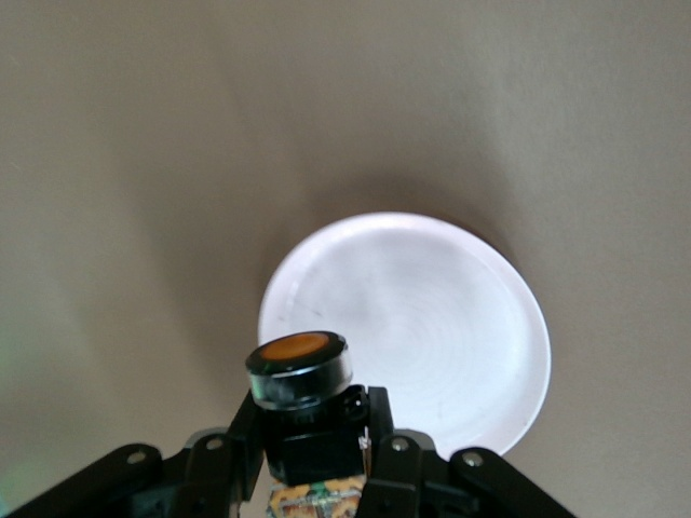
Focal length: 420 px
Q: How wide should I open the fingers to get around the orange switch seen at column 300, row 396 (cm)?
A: About 3.2 cm, judging by the image.
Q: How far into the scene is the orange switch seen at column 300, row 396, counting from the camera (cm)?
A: I'd estimate 12.8 cm.
